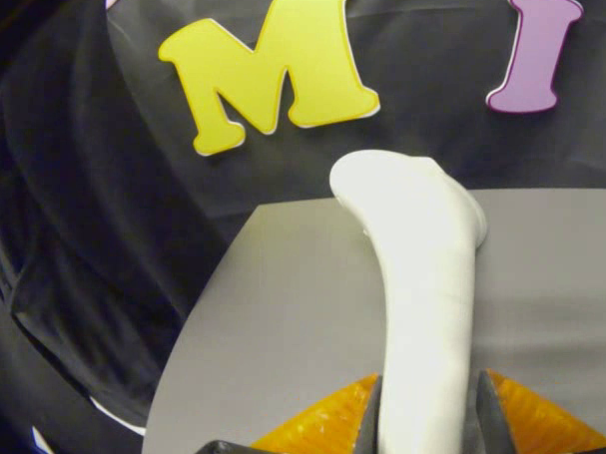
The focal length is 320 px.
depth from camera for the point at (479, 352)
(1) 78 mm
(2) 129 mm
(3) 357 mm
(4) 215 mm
(2)
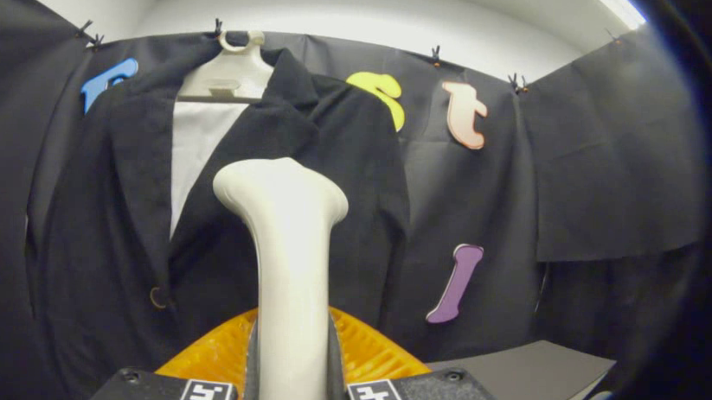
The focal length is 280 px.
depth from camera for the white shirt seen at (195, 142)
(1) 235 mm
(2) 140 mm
(1)
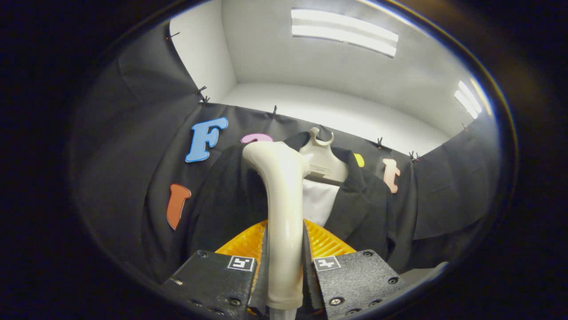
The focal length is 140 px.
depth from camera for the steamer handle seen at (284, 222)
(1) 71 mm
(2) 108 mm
(2)
